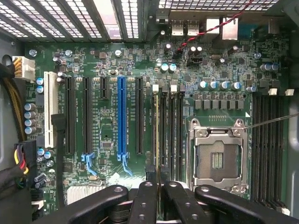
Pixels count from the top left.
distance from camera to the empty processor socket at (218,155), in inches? ~8.9 in
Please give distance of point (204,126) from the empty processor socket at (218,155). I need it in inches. ~1.6 in
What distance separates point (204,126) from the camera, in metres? ~0.225 m
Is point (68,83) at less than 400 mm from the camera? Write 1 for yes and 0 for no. 1
